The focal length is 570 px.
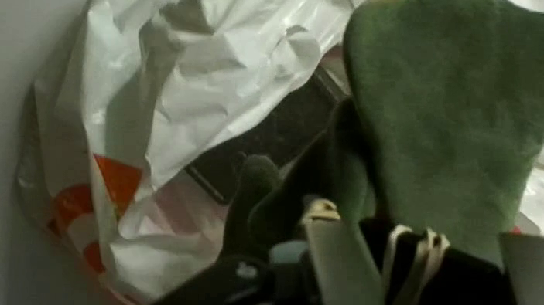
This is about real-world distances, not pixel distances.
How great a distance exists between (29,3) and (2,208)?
0.190 m

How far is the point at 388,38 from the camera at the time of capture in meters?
0.165

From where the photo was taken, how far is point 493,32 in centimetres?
16.5

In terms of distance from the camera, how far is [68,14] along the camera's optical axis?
1.358ft

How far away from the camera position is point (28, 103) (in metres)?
0.447

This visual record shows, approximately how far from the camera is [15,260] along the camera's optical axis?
0.516 m

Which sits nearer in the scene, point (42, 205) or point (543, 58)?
point (543, 58)

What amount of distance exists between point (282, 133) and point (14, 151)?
9.39 inches

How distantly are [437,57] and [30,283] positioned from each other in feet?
1.574

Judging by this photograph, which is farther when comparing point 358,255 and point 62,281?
point 62,281

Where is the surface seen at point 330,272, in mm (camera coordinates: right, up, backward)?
(11, -23, -109)

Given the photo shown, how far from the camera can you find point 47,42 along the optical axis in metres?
0.424

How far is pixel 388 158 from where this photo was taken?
15.9 cm

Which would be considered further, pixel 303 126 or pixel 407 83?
pixel 303 126

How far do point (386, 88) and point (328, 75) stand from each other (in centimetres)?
22.1

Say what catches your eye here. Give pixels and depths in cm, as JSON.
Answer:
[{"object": "eraser", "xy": [282, 136], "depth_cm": 38.8}]

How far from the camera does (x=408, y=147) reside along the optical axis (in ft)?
0.523

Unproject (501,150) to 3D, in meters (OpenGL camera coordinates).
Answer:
(0.063, 0.001, -0.160)
